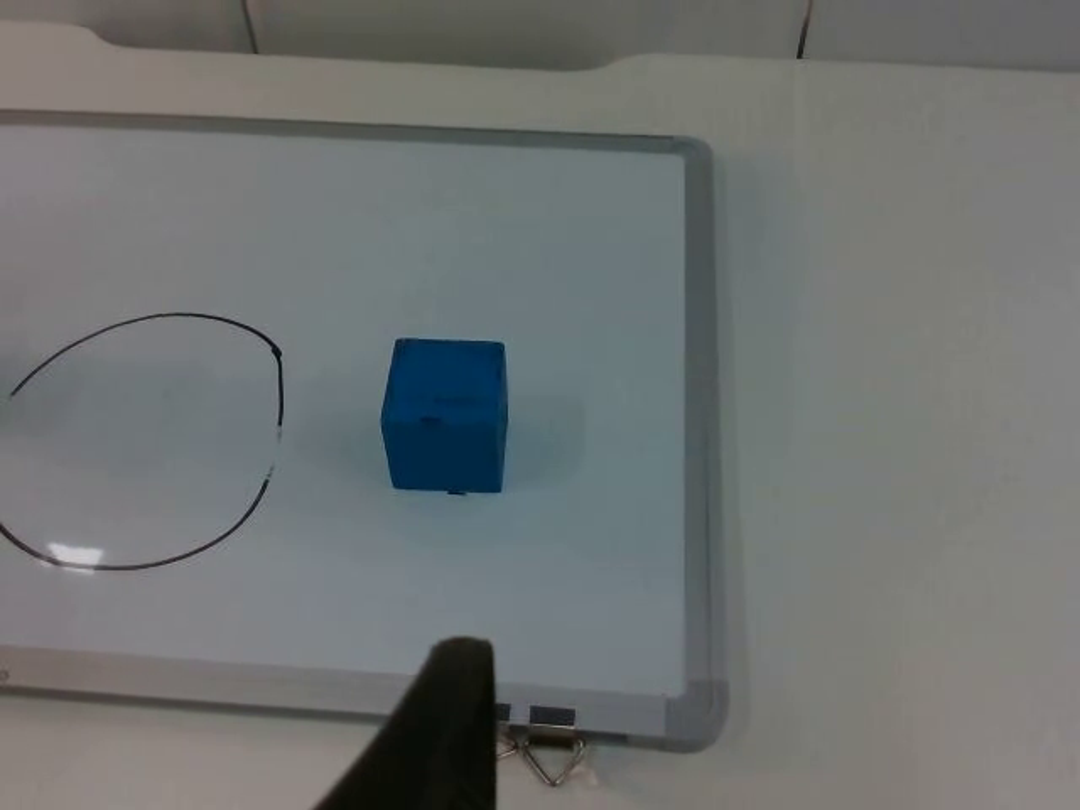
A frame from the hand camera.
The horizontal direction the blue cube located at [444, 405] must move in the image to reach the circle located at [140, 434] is left.
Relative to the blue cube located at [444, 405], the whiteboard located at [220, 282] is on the left in the image.
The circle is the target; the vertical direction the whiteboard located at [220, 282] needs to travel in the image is down.
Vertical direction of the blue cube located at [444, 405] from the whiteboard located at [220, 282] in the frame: down
